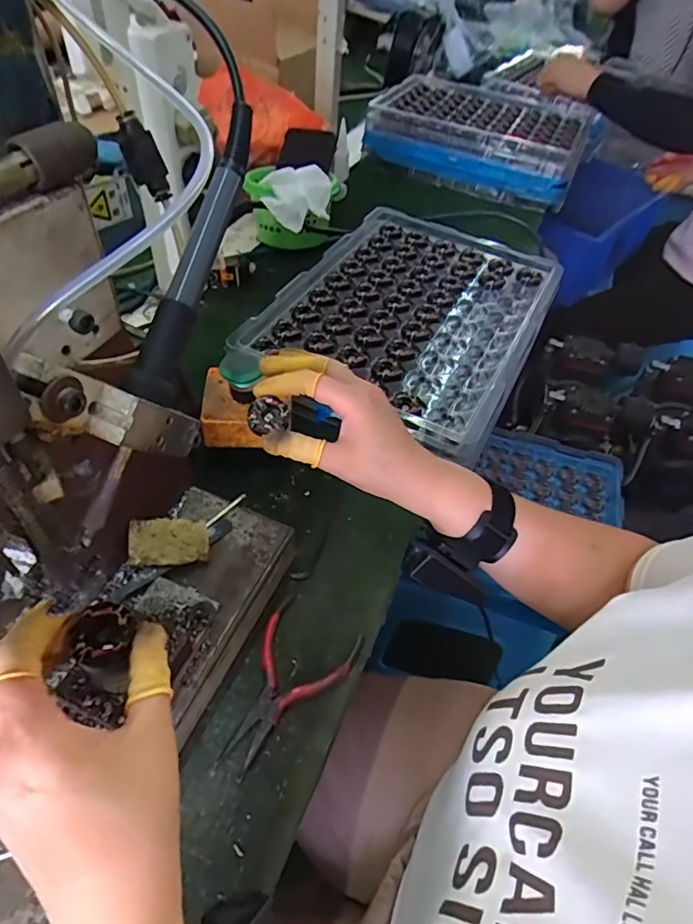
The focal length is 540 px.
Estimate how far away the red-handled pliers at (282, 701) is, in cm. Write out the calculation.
Opposite edges: (218, 759), (363, 637)
Actual size across the view ~ 13.3 cm
Apparent size = sqrt((363 - 218)**2 + (759 - 637)**2) = 189 px
Depth = focal length * actual size / apparent size = 540 * 13.3 / 189 = 38.0 cm
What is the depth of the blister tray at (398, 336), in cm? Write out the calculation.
Opposite edges: (229, 336), (496, 423)
Actual size across the view ~ 32.6 cm
Apparent size = sqrt((496 - 229)**2 + (423 - 336)**2) = 281 px
Depth = focal length * actual size / apparent size = 540 * 32.6 / 281 = 62.6 cm
